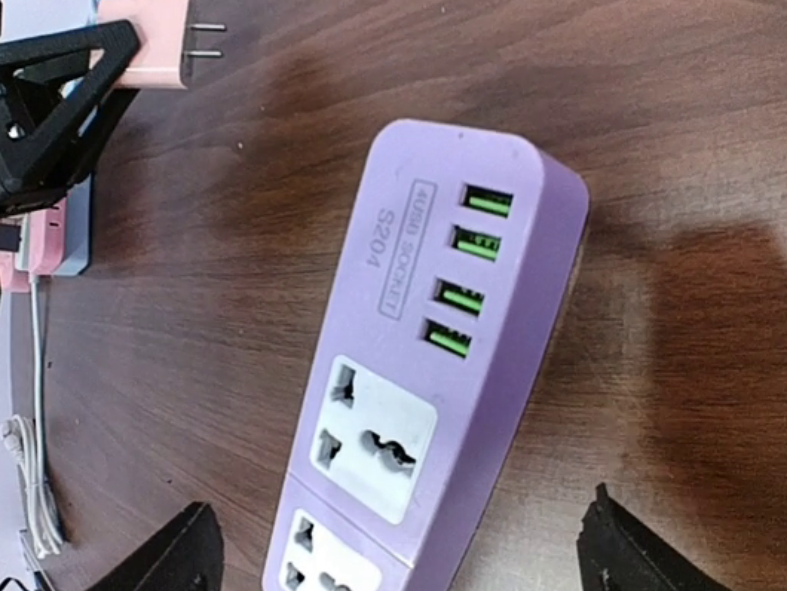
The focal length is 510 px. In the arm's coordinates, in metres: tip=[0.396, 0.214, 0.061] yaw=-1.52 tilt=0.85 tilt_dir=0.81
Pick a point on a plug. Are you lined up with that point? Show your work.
Plug: pixel (159, 15)
Where the gripper would land if lowered straight down: (455, 509)
Gap right in the picture: about -0.113 m
Gap up in the picture: about 0.172 m
Picture right, in the arm's axes = (cos(yaw), sin(yaw)) = (cos(-1.52), sin(-1.52)) = (0.051, -0.999)
Picture up, in the arm's axes = (-sin(yaw), cos(yaw)) = (0.999, 0.051)
Move = gap right * picture right + gap up * picture up = -0.113 * (0.051, -0.999) + 0.172 * (0.999, 0.051) = (0.166, 0.122) m
New position = tip + move = (0.396, 0.214) + (0.166, 0.122) = (0.562, 0.336) m
Length of the move = sqrt(0.166^2 + 0.122^2) = 0.206 m
Lined up (within 0.02 m)? 0.206 >= 0.02, so no
